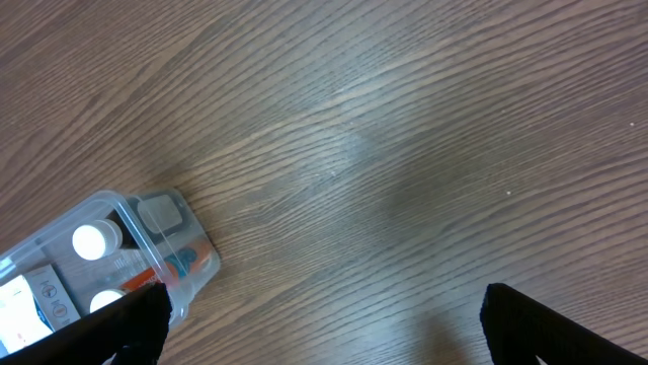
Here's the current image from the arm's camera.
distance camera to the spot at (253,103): 34.4 cm.
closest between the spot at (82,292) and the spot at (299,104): The spot at (299,104).
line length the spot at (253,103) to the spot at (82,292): 33.5 cm.
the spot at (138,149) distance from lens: 37.5 cm.
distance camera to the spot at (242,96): 34.5 cm.
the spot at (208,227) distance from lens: 37.5 cm.
